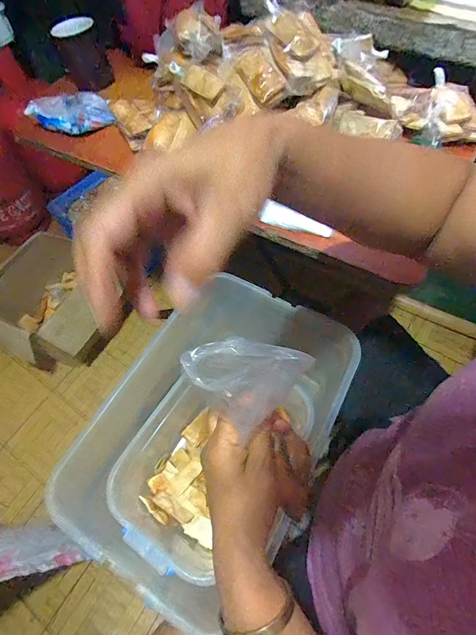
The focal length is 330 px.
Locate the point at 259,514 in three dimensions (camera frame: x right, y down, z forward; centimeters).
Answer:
(1.6, 14.7, 24.7)

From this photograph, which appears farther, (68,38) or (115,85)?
(115,85)

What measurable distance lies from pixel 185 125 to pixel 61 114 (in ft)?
0.82

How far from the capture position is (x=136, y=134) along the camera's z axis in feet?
1.74

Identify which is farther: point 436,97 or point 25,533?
point 25,533

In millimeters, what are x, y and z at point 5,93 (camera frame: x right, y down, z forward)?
(-834, -803, 1189)

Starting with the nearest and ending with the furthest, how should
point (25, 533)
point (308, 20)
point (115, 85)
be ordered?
point (308, 20) → point (25, 533) → point (115, 85)

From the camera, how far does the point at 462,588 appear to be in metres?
0.18

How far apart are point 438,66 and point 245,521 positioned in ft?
2.27

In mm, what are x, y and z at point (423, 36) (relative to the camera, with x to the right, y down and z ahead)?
(294, -445, 524)

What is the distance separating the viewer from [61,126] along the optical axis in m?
0.59

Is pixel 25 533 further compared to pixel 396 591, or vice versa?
pixel 25 533

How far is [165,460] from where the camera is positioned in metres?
0.69

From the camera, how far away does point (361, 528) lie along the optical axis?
0.31m

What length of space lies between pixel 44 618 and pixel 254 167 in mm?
1165

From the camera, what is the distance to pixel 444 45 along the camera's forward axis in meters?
0.52

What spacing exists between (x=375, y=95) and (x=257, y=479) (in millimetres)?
510

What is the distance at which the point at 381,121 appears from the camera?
46.4 centimetres

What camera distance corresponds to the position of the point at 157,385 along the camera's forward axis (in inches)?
26.68

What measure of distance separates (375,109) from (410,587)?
1.801 ft

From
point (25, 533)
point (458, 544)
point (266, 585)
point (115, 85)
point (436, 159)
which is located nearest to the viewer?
point (458, 544)

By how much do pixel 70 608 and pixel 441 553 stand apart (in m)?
1.02

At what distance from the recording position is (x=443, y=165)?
26.9 cm
